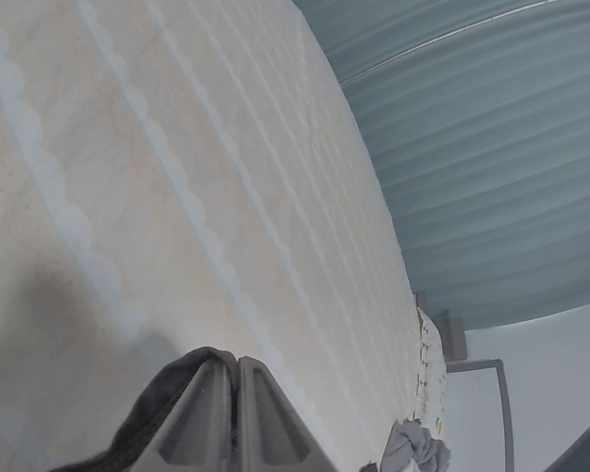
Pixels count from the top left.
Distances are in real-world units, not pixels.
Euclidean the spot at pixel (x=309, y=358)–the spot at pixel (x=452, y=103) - 55.3 in
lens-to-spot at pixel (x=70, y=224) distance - 3.8 in
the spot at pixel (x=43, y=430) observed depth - 2.5 in
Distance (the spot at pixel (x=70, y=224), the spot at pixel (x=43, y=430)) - 3.9 in
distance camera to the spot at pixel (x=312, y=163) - 15.9 in
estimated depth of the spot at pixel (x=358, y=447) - 14.2 in
